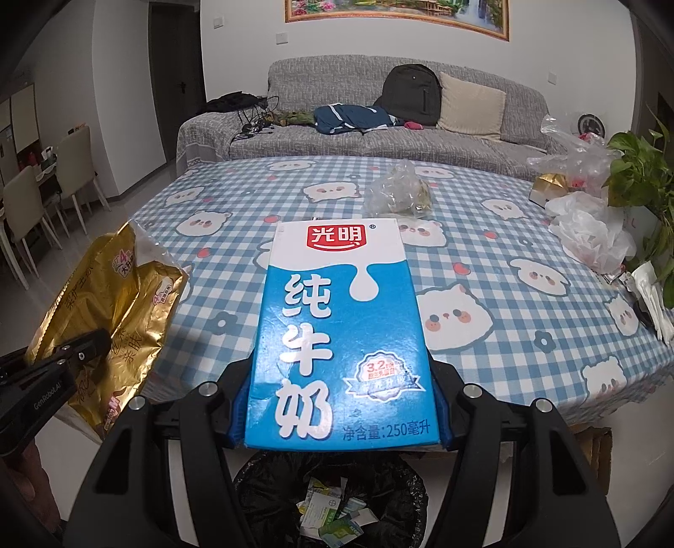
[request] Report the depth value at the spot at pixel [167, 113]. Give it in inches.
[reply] Somewhere near 85.1 inches.
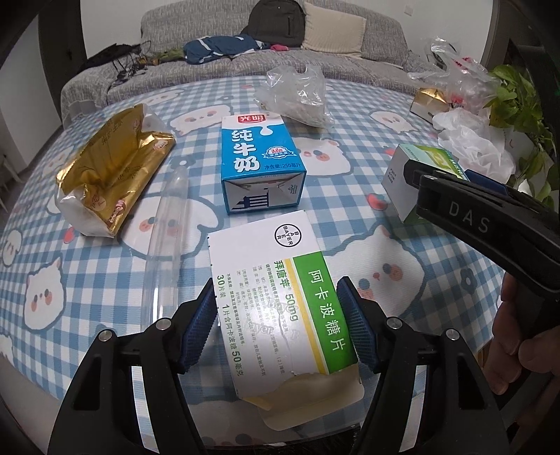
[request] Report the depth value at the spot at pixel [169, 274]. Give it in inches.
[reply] Somewhere near 5.9 inches.
